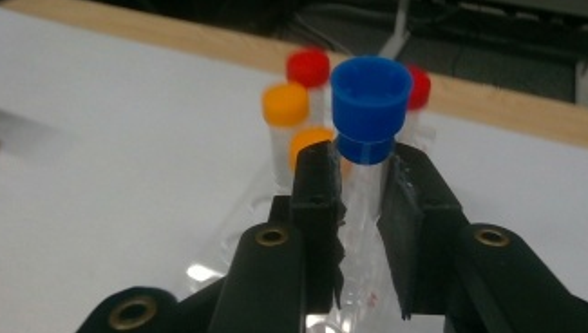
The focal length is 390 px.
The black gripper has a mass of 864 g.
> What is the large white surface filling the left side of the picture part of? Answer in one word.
Table
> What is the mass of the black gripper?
864 g
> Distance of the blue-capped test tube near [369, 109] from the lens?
2.6 in
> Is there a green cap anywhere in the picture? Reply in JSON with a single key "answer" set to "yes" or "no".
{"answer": "no"}
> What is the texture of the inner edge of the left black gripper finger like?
The inner edge looks rough and jagged.
